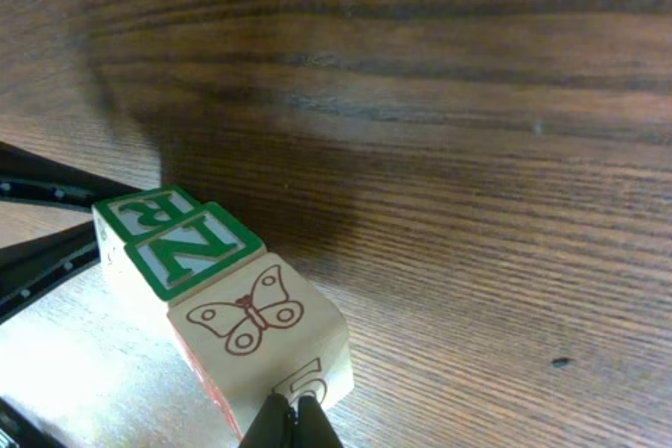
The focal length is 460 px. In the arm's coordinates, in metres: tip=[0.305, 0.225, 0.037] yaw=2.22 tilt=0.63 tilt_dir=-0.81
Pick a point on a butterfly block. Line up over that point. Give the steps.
Butterfly block: pixel (259, 328)
Where the gripper would land: (330, 372)
Error right in the picture ~ -0.011 m
Error up in the picture ~ 0.015 m
Picture right, in the arm's axes = (cos(yaw), sin(yaw)) = (cos(2.22), sin(2.22)) = (-0.605, 0.797)
Picture up, in the arm's axes = (-sin(yaw), cos(yaw)) = (-0.797, -0.605)
Move = error right * picture right + error up * picture up = -0.011 * (-0.605, 0.797) + 0.015 * (-0.797, -0.605) = (-0.005, -0.018) m
New position = tip + move = (0.305, 0.225) + (-0.005, -0.018) = (0.300, 0.207) m
Length of the move = sqrt((-0.005)**2 + (-0.018)**2) = 0.019 m
Lined up before moving (within 0.02 m)? 0.019 < 0.02, so yes
